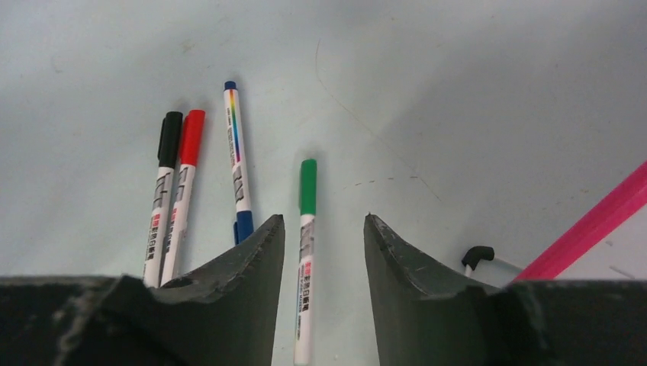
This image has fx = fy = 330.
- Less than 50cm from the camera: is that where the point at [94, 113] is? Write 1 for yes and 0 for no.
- 1
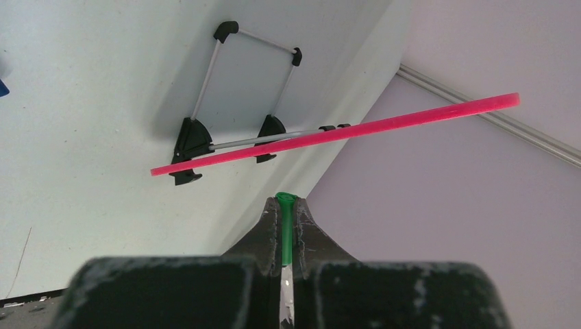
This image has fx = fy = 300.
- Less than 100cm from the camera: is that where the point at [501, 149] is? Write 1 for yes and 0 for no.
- 1
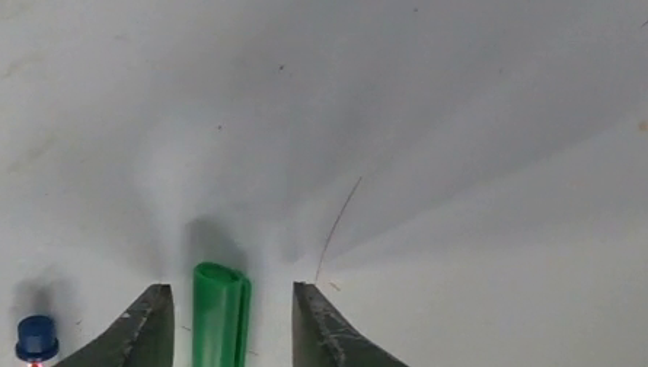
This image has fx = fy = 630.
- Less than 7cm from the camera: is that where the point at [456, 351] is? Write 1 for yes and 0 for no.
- 0
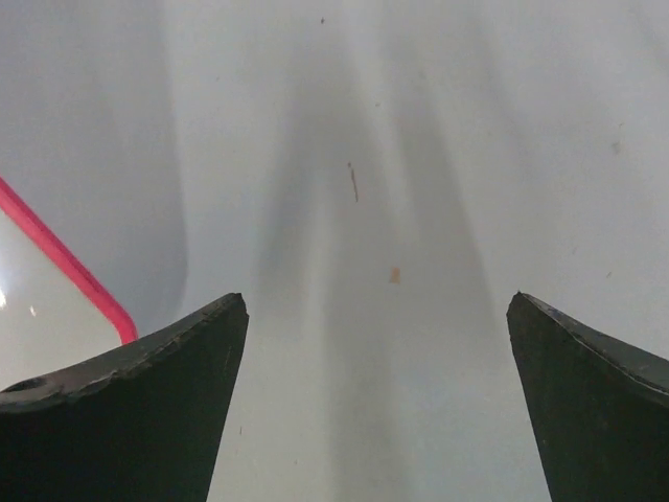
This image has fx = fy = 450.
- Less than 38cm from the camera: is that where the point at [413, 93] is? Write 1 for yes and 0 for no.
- 1
